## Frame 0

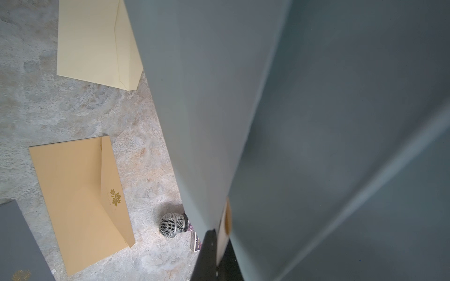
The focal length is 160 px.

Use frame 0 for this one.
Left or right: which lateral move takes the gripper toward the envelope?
left

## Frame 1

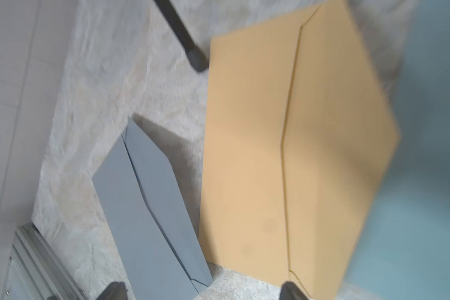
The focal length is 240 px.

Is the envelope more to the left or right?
right

